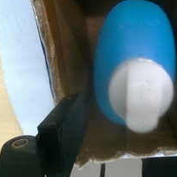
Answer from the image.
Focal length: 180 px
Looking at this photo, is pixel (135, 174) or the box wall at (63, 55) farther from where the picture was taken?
Probably pixel (135, 174).
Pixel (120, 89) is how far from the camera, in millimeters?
83 mm from the camera.
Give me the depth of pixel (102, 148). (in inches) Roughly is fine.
Depth: 6 in.
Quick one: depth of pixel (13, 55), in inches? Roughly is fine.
Close to 12 in.
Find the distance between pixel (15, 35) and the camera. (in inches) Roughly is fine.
12 in, roughly.
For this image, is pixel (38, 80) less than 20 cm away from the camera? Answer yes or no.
No
